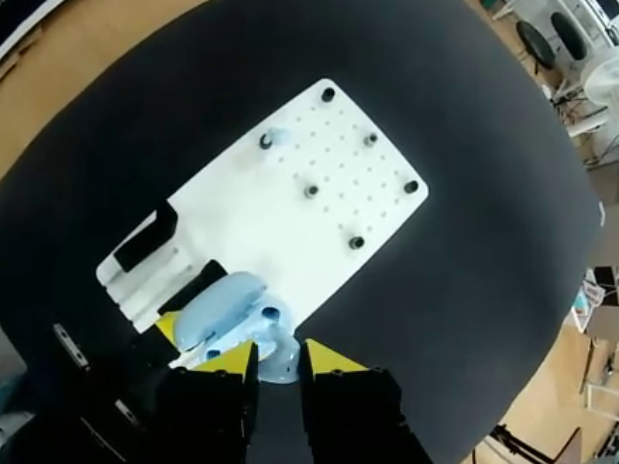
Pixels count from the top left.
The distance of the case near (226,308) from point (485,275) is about 30.5 cm.
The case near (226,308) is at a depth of 11.9 cm.
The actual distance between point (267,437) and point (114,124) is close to 34.9 cm.
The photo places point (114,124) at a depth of 24.3 cm.
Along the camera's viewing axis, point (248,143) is 26.0 cm out.
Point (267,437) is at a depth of 23.9 cm.
